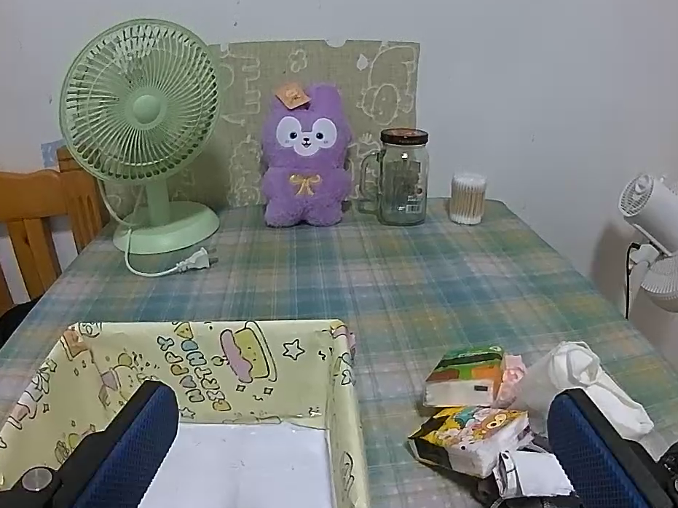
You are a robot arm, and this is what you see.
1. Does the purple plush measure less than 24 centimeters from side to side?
Yes
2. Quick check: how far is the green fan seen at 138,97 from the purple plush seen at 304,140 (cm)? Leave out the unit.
25.9
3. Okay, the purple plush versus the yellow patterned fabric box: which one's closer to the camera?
yellow patterned fabric box
